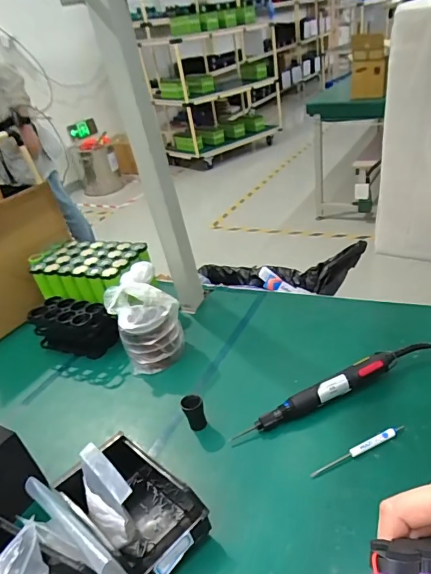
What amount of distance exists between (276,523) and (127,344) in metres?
0.423

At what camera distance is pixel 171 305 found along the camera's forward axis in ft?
2.633

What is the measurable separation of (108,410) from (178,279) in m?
0.325

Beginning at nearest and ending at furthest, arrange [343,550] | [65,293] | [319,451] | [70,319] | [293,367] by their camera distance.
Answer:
1. [343,550]
2. [319,451]
3. [293,367]
4. [70,319]
5. [65,293]

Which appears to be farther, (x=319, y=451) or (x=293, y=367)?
(x=293, y=367)

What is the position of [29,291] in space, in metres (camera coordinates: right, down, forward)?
(-0.417, 0.020, 1.037)

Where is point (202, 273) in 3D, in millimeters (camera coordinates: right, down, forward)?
(-37, -33, 1441)

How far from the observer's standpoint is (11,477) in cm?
55.5

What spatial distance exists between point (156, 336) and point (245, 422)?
0.233m

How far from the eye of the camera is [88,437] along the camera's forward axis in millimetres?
707

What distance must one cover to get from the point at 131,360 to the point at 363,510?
0.504 m

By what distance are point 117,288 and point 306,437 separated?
16.99 inches

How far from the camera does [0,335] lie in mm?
1015

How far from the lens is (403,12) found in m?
2.144

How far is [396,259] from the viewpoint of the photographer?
8.518 feet

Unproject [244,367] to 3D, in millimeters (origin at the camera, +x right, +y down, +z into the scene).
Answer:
(55, 151, 779)

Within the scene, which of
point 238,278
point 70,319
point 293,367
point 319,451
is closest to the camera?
point 319,451

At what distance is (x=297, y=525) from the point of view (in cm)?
48.8

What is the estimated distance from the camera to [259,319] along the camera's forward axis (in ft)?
2.847

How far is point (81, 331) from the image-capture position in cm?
83.6

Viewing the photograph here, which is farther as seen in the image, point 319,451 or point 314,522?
point 319,451

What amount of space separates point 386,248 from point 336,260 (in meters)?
1.564

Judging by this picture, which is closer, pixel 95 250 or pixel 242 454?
pixel 242 454
